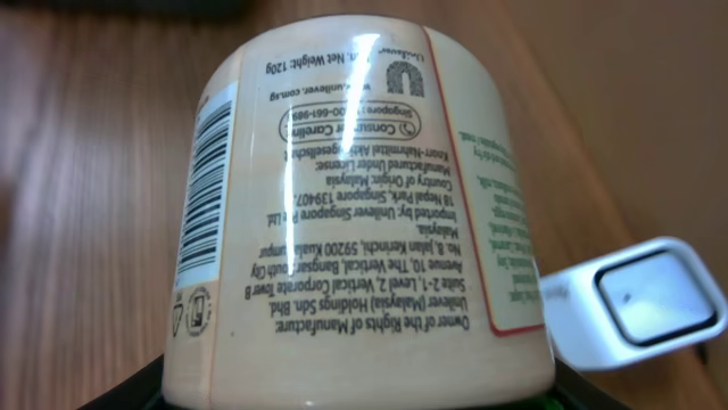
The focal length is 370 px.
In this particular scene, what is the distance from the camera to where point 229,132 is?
6.8 cm

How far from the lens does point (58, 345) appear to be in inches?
12.39

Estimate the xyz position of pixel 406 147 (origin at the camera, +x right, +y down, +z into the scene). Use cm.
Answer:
(0.8, -0.9, 6.2)

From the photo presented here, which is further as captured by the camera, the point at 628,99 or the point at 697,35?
the point at 628,99

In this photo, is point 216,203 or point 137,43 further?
point 137,43

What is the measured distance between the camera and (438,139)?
2.51 inches

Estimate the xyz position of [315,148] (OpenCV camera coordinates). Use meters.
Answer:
(-0.007, -0.009, 0.061)

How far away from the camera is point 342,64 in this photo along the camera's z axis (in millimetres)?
64

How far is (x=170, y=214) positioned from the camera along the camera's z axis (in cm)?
37.1

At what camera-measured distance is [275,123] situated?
64mm

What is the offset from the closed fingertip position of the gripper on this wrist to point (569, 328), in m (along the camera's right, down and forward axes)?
(0.199, 0.083, 0.252)

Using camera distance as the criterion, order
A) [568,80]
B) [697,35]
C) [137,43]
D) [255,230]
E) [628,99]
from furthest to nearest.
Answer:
[568,80] → [137,43] → [628,99] → [697,35] → [255,230]

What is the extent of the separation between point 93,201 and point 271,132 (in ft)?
1.290

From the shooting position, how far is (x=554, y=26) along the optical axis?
48.5 centimetres

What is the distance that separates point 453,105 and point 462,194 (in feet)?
0.056

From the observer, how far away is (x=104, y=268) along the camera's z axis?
1.126ft

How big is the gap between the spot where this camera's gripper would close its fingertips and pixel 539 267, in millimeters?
368

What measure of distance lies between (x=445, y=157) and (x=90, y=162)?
436 mm

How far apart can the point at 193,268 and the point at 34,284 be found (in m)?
0.379

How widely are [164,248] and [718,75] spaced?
534 mm

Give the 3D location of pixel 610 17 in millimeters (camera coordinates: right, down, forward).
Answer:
(281, -209, 409)

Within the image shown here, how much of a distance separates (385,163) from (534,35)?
57.3cm

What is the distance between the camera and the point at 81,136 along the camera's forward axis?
0.391 m

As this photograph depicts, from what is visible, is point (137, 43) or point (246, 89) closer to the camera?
point (246, 89)

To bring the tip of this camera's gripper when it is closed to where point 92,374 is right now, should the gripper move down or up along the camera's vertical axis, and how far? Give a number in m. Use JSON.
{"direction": "down", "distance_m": 0.109}

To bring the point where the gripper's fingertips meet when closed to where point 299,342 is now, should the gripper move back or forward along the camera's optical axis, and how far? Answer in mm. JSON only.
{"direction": "back", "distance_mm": 42}

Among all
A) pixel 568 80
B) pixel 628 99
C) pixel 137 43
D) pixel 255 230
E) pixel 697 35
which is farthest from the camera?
pixel 568 80
